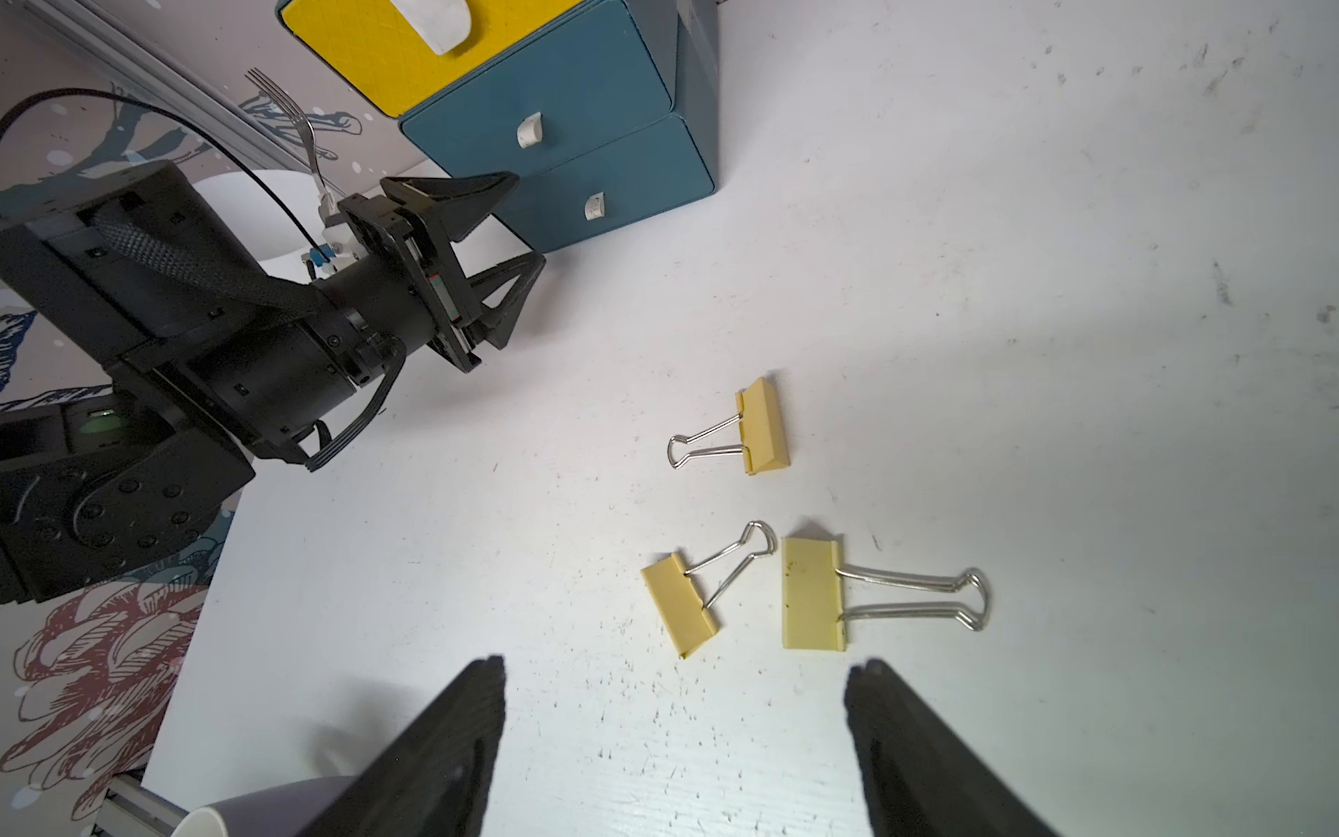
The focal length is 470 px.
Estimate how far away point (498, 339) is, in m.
0.323
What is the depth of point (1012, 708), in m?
0.206
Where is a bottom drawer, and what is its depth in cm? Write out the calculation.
Position in the image: (648, 172)
Endpoints: (585, 153), (617, 227)
Size in pixels = √((617 - 585)² + (227 - 153)²) = 81 px
Physical size ≈ 6.7 cm
Distance = focal length · physical size / size in pixels = 470 · 6.7 / 81 = 38.9 cm
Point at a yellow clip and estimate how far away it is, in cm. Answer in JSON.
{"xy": [760, 446], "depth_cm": 28.4}
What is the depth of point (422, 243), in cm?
27.2
